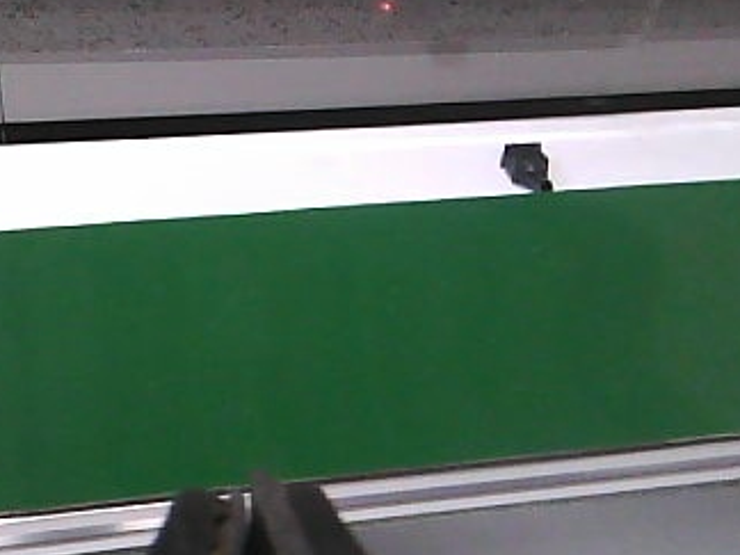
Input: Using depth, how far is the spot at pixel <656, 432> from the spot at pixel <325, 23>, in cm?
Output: Best guess: 32.1 centimetres.
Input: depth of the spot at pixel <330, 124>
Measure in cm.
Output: The depth is 67.8 centimetres.
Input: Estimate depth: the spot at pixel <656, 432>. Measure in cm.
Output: 39.8 centimetres, roughly.
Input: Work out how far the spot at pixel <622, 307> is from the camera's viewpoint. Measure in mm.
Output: Depth: 451 millimetres.
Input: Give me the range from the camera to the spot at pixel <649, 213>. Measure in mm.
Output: I'd say 505 millimetres.
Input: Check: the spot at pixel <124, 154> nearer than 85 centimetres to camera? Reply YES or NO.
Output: YES
